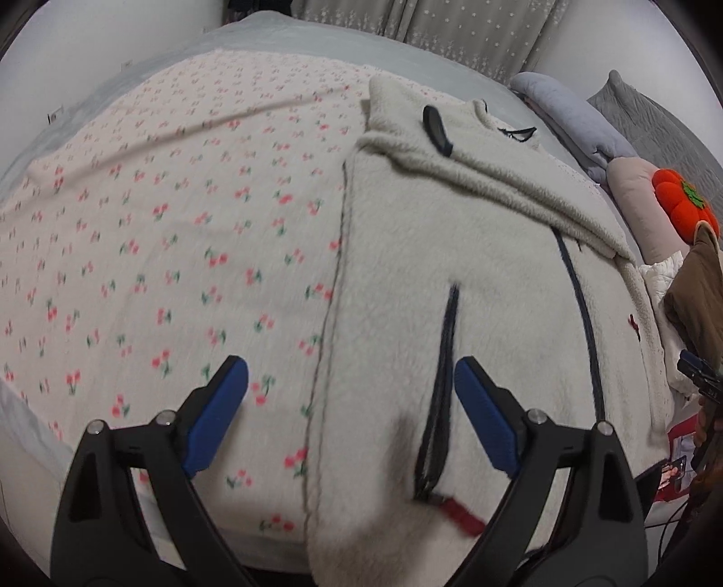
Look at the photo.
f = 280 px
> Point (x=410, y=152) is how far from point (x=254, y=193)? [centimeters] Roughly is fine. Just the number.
14
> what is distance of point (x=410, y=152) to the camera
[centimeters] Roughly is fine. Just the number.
23
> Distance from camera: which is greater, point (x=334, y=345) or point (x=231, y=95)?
point (x=231, y=95)
